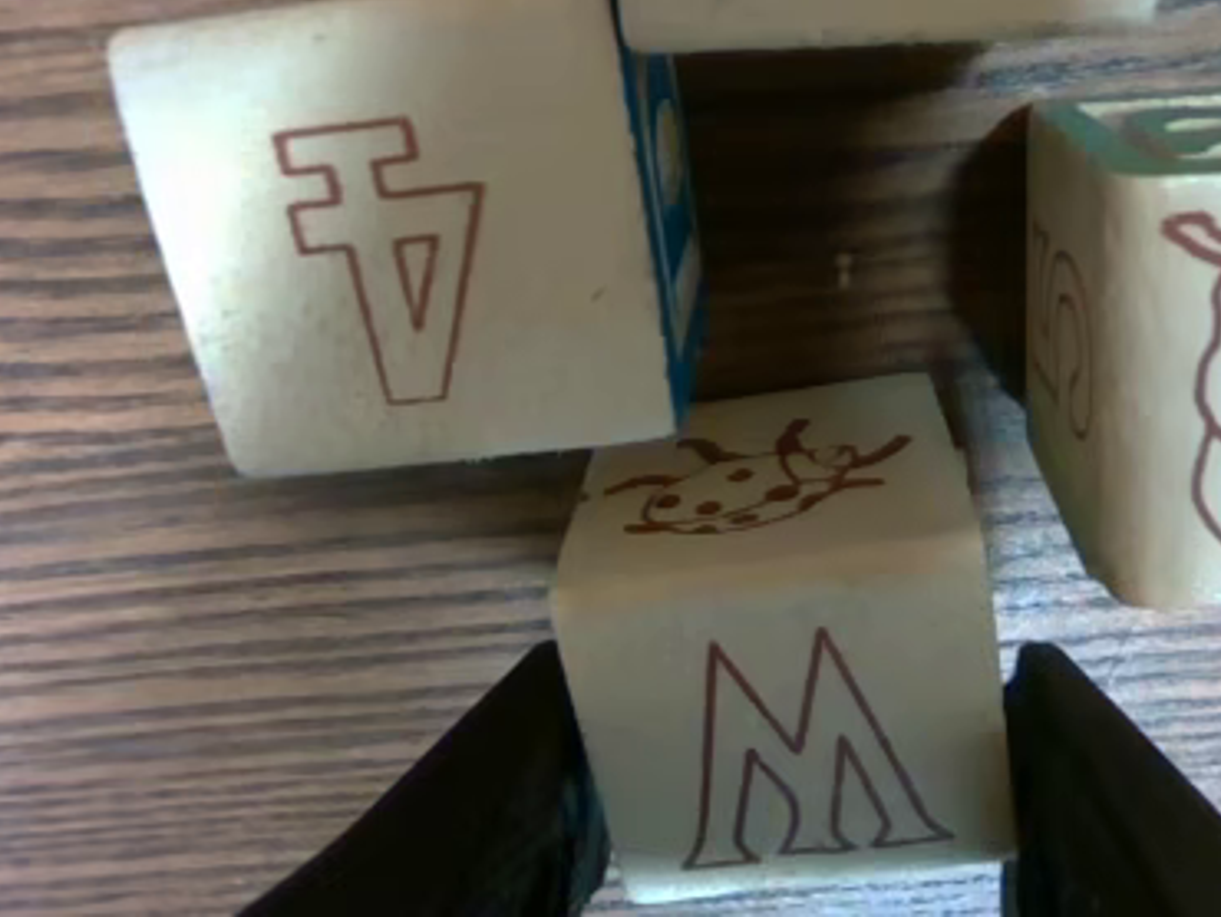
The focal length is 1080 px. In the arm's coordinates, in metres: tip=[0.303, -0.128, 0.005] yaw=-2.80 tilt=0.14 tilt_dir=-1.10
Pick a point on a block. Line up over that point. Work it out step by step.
Block: pixel (407, 143)
Where the gripper would land: (762, 705)
Error right in the image ≈ -0.021 m
Error up in the image ≈ 0.052 m
Image right, in the arm's axes = (cos(yaw), sin(yaw)) = (cos(-2.80), sin(-2.80)) = (-0.942, -0.335)
Image up, in the arm's axes = (-sin(yaw), cos(yaw)) = (0.335, -0.942)
Move = error right × image right + error up × image up = -0.021 × (-0.942, -0.335) + 0.052 × (0.335, -0.942) = (0.037, -0.042) m
Target = tip + move = (0.303, -0.128) + (0.037, -0.042) = (0.340, -0.170) m
Length of the move = √(0.037² + (-0.042)²) = 0.056 m
Already lined up (within 0.02 m)? 0.056 ≥ 0.02, so no
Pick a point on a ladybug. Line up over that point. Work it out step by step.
Ladybug: pixel (744, 493)
Where the gripper would land: (762, 705)
Error right in the image ≈ -0.001 m
Error up in the image ≈ 0.023 m
Image right, in the arm's axes = (cos(yaw), sin(yaw)) = (cos(-2.80), sin(-2.80)) = (-0.942, -0.335)
Image up, in the arm's axes = (-sin(yaw), cos(yaw)) = (0.335, -0.942)
Move = error right × image right + error up × image up = -0.001 × (-0.942, -0.335) + 0.023 × (0.335, -0.942) = (0.009, -0.021) m
Target = tip + move = (0.303, -0.128) + (0.009, -0.021) = (0.312, -0.149) m
Length of the move = √(0.009² + (-0.021)²) = 0.023 m
Already lined up (within 0.02 m)? 0.023 ≥ 0.02, so no
